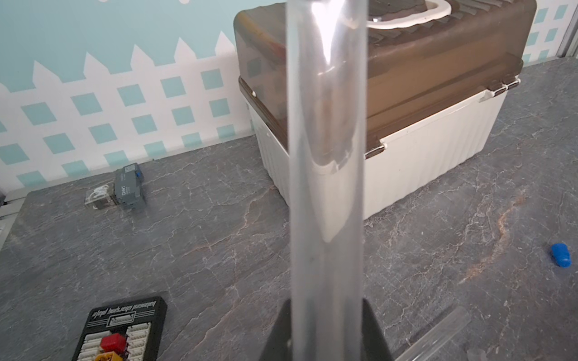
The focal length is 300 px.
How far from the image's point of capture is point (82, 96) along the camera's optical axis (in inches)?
18.60

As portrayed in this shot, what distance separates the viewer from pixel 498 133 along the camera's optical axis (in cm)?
47.5

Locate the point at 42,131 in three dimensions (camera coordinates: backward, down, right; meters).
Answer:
(-0.490, -0.071, -0.360)

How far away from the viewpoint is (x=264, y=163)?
1.513 ft

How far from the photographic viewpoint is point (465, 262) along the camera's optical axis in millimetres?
335

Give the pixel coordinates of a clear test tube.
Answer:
[327, 117]

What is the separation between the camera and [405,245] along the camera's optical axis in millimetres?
358

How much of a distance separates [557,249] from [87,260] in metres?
0.544

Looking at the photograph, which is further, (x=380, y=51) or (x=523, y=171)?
(x=523, y=171)

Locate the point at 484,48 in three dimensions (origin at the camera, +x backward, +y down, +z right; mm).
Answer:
(-303, -138, 219)

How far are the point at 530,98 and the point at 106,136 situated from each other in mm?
767

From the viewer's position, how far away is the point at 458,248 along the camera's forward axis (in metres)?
0.347

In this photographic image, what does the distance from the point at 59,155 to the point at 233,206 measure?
0.303 metres

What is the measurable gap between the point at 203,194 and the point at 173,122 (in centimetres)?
15.5

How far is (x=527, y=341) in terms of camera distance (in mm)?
276

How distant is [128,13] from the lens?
419mm

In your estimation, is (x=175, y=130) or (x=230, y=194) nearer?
(x=230, y=194)

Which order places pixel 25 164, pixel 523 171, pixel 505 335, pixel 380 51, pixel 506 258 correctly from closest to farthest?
1. pixel 380 51
2. pixel 505 335
3. pixel 506 258
4. pixel 523 171
5. pixel 25 164
